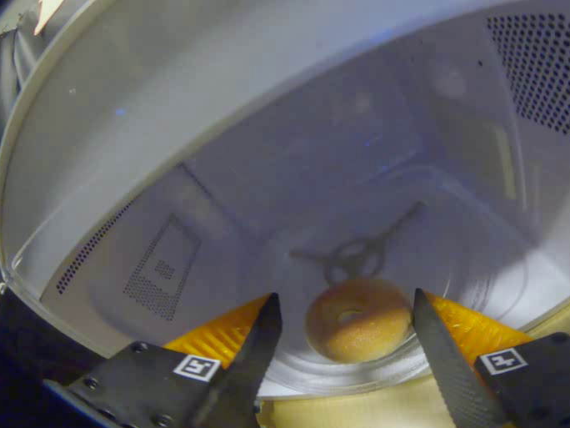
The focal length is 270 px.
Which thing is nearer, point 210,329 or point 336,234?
point 210,329

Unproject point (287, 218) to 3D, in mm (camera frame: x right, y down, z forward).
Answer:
(3, 6, 317)

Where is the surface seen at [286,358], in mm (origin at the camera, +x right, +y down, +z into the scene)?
(-6, 130, 183)

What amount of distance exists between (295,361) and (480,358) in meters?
0.15

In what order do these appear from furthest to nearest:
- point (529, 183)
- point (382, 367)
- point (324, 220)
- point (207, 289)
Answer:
point (324, 220) → point (207, 289) → point (382, 367) → point (529, 183)

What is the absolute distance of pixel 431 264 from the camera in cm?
17.7

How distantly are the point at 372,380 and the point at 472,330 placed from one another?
0.313 feet

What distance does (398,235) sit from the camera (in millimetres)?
222

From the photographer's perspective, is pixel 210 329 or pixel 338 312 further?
pixel 338 312

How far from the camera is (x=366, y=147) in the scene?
282mm

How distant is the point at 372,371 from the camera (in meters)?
0.14

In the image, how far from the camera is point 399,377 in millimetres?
135

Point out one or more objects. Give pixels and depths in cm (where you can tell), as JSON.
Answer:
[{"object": "glass turntable", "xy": [476, 288]}, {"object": "round bagel", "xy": [358, 319], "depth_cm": 13.8}]

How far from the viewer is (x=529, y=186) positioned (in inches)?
4.31

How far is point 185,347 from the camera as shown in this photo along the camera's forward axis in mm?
90

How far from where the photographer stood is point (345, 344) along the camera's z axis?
0.435 feet

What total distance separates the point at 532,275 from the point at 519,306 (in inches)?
1.03

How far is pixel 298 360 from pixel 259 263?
0.14 metres
